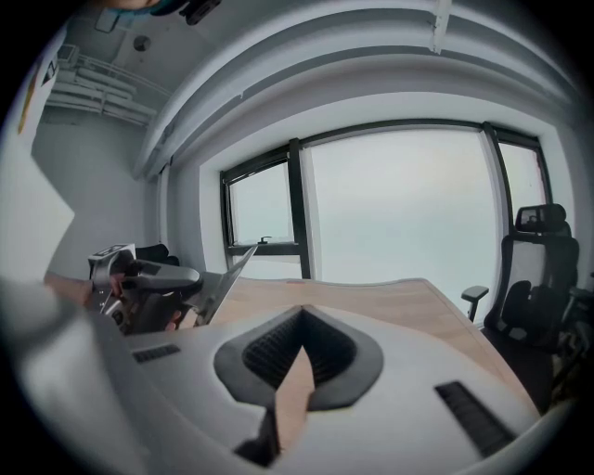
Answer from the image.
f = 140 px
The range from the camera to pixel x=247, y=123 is 2.9 feet.
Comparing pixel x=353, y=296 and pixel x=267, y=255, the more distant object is pixel x=267, y=255.
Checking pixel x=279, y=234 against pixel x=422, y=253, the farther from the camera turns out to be pixel x=279, y=234.
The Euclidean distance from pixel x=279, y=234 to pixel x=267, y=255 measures 0.7 feet.
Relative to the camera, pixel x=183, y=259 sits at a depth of 4.5 feet.
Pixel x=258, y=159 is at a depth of 4.0 feet.
